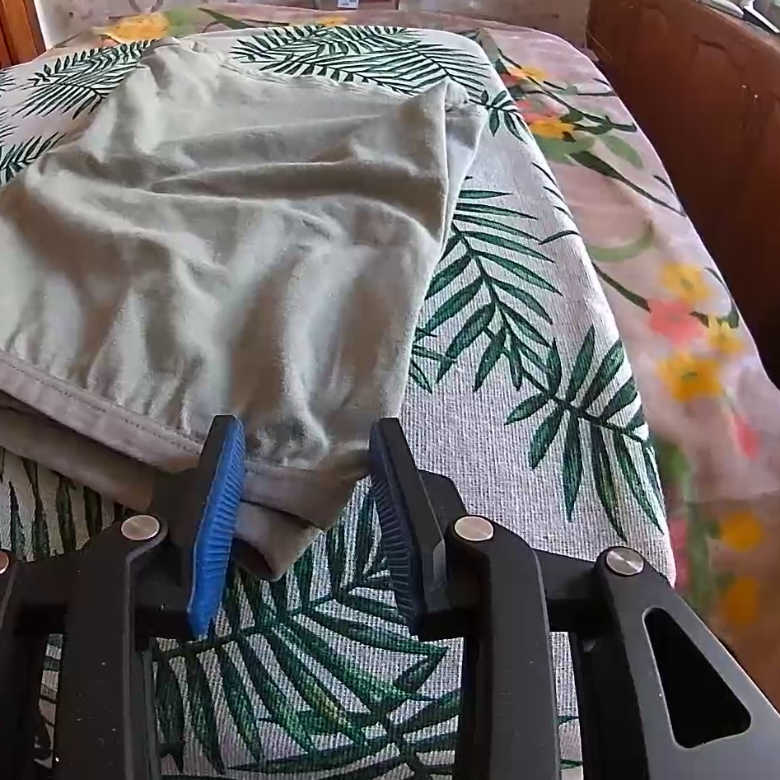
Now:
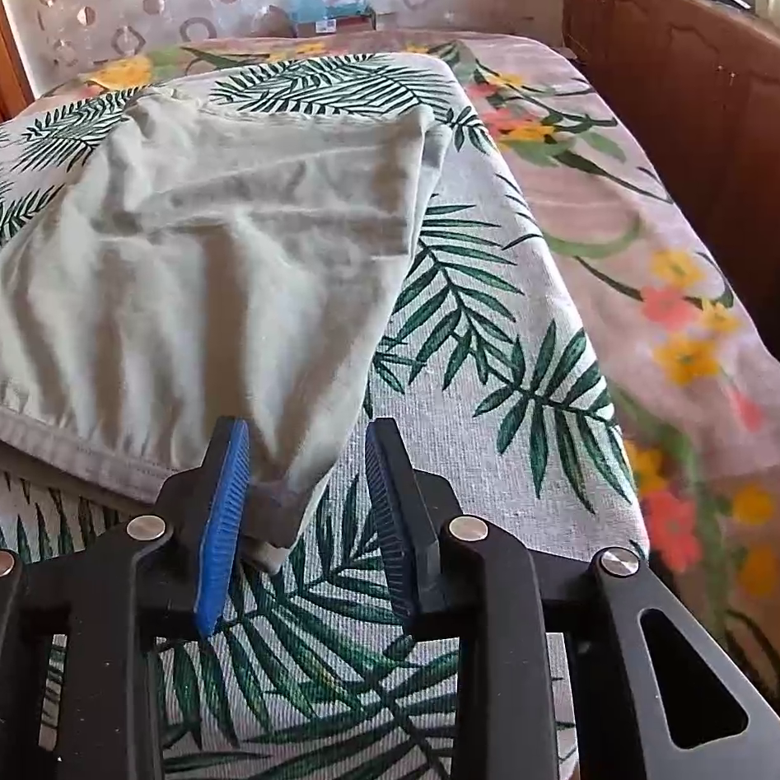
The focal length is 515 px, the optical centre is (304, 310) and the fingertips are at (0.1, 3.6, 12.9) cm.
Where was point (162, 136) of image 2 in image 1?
[179, 87]
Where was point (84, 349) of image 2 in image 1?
[84, 297]
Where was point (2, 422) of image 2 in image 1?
out of view
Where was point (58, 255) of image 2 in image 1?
[58, 201]
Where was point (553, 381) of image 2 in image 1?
[589, 393]
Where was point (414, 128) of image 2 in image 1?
[449, 105]
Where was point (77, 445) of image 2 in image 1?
[69, 393]
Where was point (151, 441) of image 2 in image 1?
[157, 399]
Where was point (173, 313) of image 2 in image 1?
[185, 268]
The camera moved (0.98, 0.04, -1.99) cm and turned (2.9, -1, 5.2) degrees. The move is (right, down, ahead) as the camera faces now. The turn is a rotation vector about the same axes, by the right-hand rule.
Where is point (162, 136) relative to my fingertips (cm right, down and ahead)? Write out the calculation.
Same point in image 1: (179, 87)
Lens distortion: too large to triangulate
Depth by eye ~ 30.4 cm
Right of the camera ~ -9.0 cm
Down from the camera ~ -11.0 cm
Offset = (right, down, depth) - fingertips = (-9.0, -11.0, 30.4) - (0.1, 3.6, 12.9) = (-9.1, -14.6, 17.5) cm
Between the fingers? no
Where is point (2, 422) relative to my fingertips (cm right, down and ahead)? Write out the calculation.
Same point in image 1: out of view, so can't triangulate
Depth by eye ~ 16.5 cm
Right of the camera ~ -11.3 cm
Down from the camera ~ 4.2 cm
Offset = (right, down, depth) - fingertips = (-11.3, 4.2, 16.5) - (0.1, 3.6, 12.9) = (-11.4, 0.6, 3.6) cm
Between the fingers? no
